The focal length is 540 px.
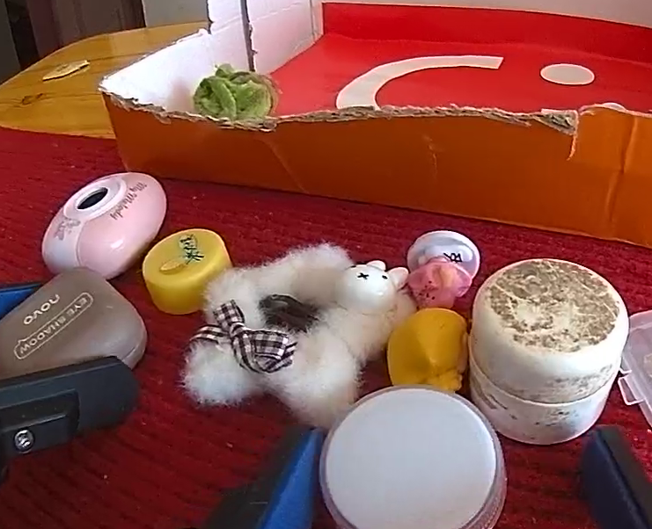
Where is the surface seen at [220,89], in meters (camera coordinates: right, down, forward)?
(-0.049, -0.077, 0.231)

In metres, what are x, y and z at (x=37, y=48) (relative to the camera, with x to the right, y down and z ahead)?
(-0.602, -0.427, 0.922)

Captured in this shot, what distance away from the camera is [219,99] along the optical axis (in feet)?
0.762

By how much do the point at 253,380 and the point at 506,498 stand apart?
6.7cm

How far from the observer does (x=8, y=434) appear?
0.357 feet

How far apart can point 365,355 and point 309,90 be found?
21.0 centimetres

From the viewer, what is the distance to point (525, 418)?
11.1 centimetres

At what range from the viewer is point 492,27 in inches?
12.84

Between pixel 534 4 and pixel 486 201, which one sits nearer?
pixel 486 201

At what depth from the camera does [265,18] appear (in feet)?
1.075

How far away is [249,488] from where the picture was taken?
93 millimetres

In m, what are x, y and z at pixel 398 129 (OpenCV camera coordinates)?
(0.020, -0.040, 0.155)

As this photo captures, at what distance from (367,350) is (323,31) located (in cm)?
31.5

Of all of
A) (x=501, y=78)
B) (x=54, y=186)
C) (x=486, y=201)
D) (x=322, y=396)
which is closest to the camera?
(x=322, y=396)

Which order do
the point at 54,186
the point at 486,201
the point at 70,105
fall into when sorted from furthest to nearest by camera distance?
the point at 70,105, the point at 54,186, the point at 486,201

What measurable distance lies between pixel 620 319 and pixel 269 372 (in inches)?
3.26

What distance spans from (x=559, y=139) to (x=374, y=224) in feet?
0.254

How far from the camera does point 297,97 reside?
0.298m

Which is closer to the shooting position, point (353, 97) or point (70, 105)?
point (353, 97)

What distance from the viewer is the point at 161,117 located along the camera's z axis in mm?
199

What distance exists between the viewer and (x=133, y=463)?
131mm

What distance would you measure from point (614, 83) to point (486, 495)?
0.273 metres

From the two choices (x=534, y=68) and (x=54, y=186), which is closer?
(x=54, y=186)
